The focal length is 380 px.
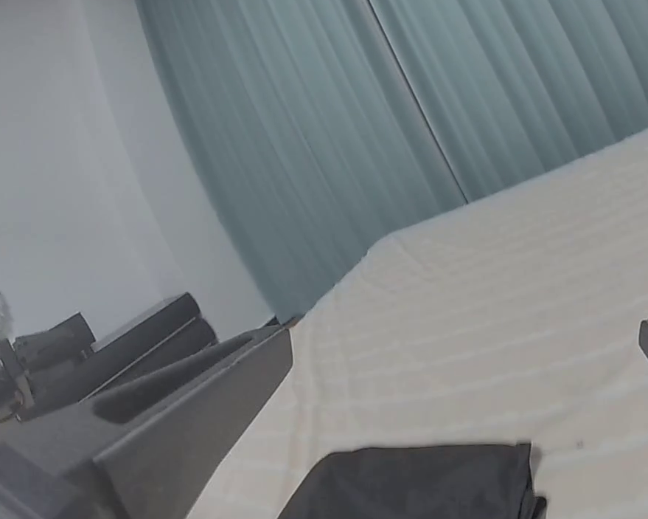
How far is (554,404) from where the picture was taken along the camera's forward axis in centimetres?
41.6

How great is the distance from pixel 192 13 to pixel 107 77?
2.288 ft

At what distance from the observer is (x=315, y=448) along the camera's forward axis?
0.64m

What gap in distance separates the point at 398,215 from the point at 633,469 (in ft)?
5.99

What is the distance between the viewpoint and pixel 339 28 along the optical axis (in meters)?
1.72

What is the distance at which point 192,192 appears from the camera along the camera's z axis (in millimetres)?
2651

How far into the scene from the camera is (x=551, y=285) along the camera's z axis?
2.037 feet

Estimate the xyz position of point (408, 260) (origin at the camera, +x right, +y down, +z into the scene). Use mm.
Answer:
(265, 7, 1232)

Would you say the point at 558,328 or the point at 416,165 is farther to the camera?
the point at 416,165

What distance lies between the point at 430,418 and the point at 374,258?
948mm

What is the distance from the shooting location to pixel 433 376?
24.98 inches

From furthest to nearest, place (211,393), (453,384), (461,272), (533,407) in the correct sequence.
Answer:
(461,272)
(453,384)
(533,407)
(211,393)

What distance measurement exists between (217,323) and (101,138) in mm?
1386

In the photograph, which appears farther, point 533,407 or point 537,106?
point 537,106

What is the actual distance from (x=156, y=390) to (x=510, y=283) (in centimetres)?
75.8

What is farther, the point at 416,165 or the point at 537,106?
the point at 416,165

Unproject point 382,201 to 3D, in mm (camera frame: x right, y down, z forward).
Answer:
(311, -307, 2053)

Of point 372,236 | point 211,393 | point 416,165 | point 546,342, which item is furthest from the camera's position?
point 372,236

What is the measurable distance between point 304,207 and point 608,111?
1754mm

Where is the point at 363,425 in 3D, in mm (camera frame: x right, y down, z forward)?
(50, 268, 629)

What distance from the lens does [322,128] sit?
2039 mm

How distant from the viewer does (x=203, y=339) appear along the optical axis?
8.161 ft

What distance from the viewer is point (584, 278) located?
0.56 metres
